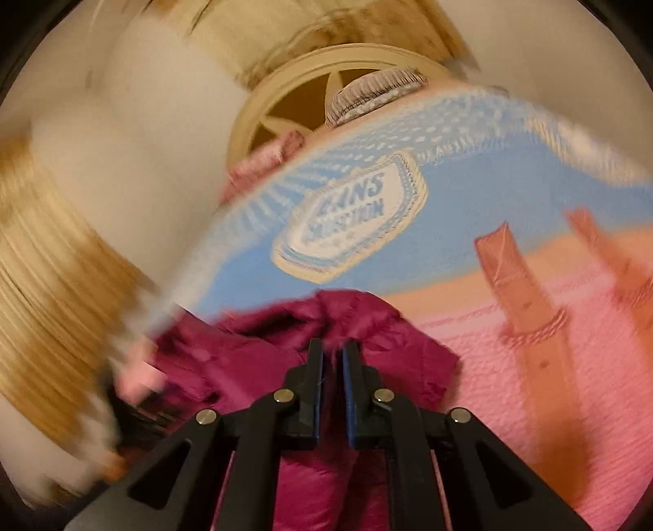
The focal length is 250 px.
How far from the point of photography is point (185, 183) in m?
1.927

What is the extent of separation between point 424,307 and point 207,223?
2411 millimetres

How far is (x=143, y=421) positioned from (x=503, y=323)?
42.4 centimetres

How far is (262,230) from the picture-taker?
0.665m

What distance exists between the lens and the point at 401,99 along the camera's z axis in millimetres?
936

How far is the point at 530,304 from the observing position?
161 mm

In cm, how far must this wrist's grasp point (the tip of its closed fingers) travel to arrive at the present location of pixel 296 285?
26.5

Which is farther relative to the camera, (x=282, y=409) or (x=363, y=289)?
(x=363, y=289)

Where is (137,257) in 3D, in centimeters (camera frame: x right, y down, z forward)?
(-151.2, -18.0, 155.5)

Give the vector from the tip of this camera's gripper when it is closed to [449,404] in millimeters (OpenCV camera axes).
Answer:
(89, 56, 27)

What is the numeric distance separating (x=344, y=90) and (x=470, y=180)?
3.990ft

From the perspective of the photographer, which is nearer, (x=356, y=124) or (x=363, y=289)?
(x=363, y=289)

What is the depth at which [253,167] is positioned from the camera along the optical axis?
1.192 m

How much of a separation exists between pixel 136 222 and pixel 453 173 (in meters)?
2.188

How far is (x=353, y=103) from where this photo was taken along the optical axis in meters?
1.062

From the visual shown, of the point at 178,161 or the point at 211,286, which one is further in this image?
the point at 178,161

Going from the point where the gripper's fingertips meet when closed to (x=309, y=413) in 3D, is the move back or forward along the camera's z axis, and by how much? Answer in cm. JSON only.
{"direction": "back", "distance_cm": 5.7}

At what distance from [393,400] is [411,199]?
0.347 m

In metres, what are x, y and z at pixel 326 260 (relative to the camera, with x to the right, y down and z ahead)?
(-0.004, -0.031, 0.386)

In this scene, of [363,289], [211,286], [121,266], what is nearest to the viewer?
[363,289]

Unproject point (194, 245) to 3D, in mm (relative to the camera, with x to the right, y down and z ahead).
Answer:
(-1219, -319, 2041)

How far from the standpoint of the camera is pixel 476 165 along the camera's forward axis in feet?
1.046

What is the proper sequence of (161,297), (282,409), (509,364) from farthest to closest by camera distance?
1. (161,297)
2. (509,364)
3. (282,409)

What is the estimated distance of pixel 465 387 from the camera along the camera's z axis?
15.8cm

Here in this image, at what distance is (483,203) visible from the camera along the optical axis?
10.45 inches

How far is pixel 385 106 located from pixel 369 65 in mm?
428

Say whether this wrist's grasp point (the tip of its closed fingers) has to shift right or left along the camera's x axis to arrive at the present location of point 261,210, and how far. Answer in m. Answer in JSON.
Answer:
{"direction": "left", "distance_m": 0.231}
